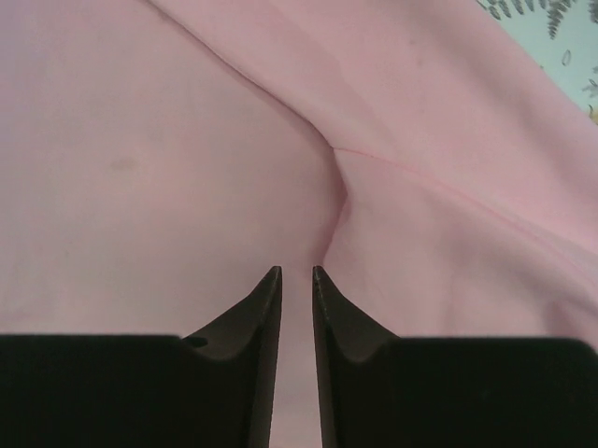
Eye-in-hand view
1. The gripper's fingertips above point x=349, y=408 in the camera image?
Yes.
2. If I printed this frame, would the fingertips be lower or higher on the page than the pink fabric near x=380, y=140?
Lower.
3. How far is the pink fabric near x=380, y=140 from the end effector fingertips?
9.0 cm.
